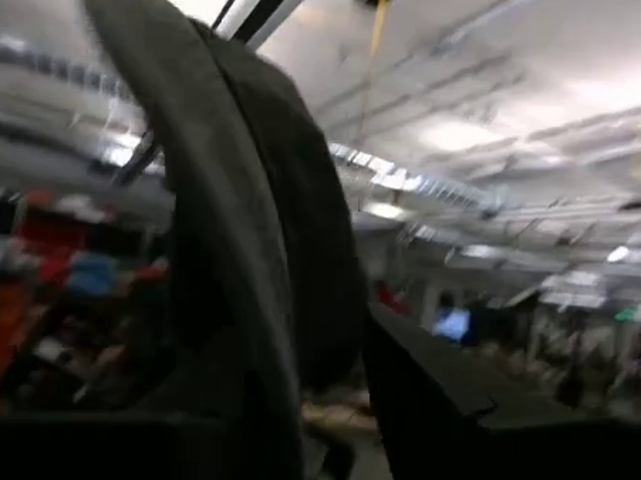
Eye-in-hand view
What is the depth value of the point at (29, 115) in m? Reply in plain English.
I'd say 4.05 m.
which one closer to camera, the point at (58, 149) or the point at (245, 94)? Reply in plain English.
The point at (245, 94) is in front.
The point at (41, 141) nearer to the lens than the point at (0, 277)?
no
What is the distance between the camera and the point at (309, 318) in m? Reply in plain English.
0.10 m.
I need the actual distance from the point at (29, 115) to the point at (58, 149), not the on-screen one. Use m. Reply in plain English.
Roughly 0.48 m in a straight line.
how far apart the point at (41, 141) and the point at (0, 277)
Use m. Reply in plain English.
That's roughly 2.86 m.
